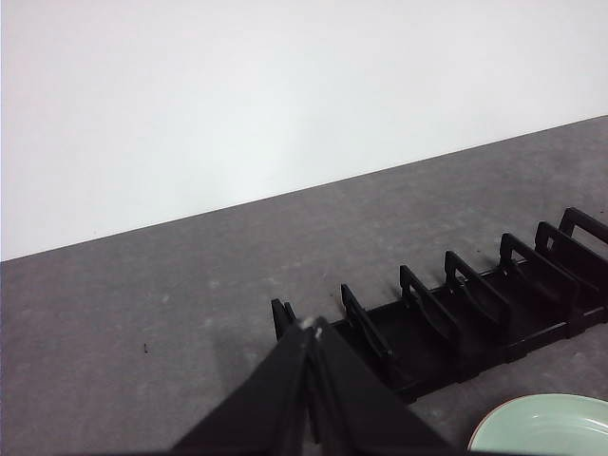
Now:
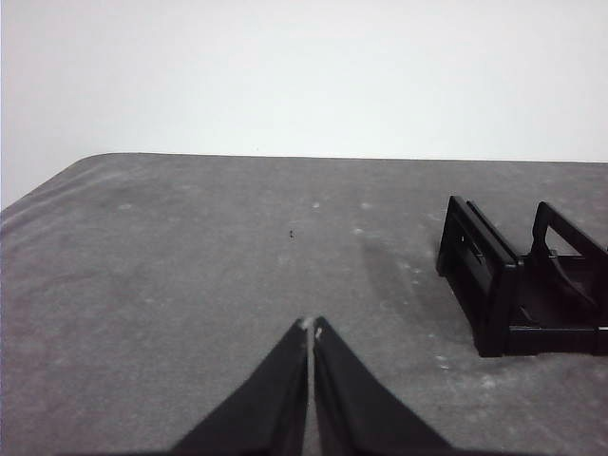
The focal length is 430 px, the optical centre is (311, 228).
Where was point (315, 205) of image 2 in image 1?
[165, 299]
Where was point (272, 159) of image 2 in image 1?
[113, 239]
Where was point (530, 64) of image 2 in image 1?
[328, 101]
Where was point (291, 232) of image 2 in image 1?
[145, 346]
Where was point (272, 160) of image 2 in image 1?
[113, 241]
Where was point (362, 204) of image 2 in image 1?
[210, 283]
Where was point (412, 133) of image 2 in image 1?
[244, 180]
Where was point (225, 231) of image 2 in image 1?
[79, 366]
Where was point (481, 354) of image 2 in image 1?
[315, 442]
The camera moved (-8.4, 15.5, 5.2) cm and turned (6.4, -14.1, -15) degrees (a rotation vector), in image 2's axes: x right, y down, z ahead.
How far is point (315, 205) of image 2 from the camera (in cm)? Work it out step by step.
In image 1: (165, 299)
Lens distortion: small
With the camera's turn undone = (165, 299) rotated by (-6.4, 14.1, 15) degrees = (254, 318)
Parallax in y = 318 - 205 = 113 px
Pixels from centre = 318 - 228 = 90 px
Depth = (focal length * move down - pixels from centre * move ahead) / parallax = (430 * 15.5 - 90 * 5.2) / 113 = (6665 - 468) / 113 = 6197 / 113 = 54.8 cm
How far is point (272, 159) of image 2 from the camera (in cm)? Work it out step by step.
In image 1: (113, 239)
Lens distortion: small
With the camera's turn undone = (113, 239) rotated by (-6.4, 14.1, 15) degrees = (226, 250)
Parallax in y = 250 - 159 = 91 px
Pixels from centre = 250 - 228 = 22 px
Depth = (focal length * move down - pixels from centre * move ahead) / parallax = (430 * 15.5 - 22 * 5.2) / 91 = (6665 - 114.4) / 91 = 6550.6 / 91 = 72.0 cm
